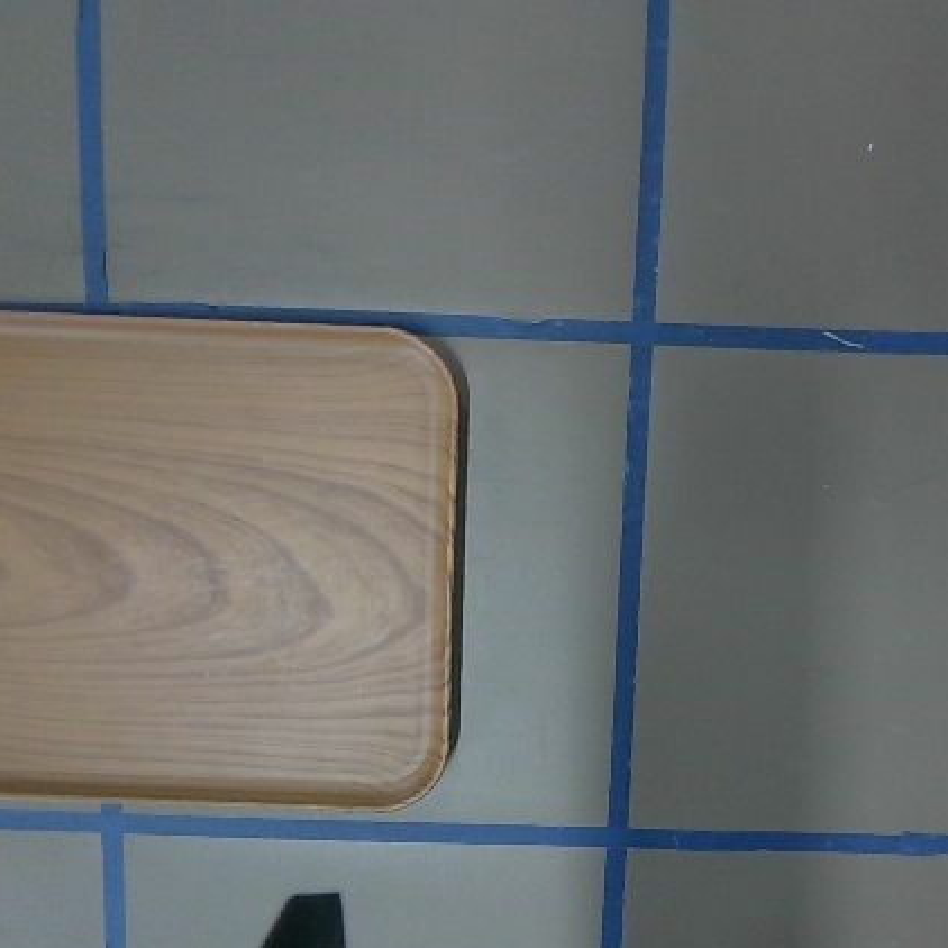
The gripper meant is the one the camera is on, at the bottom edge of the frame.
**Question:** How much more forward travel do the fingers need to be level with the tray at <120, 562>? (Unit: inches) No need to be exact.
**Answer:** 13 inches more.

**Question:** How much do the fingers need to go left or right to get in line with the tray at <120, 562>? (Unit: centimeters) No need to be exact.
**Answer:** 22 centimeters left, approximately.

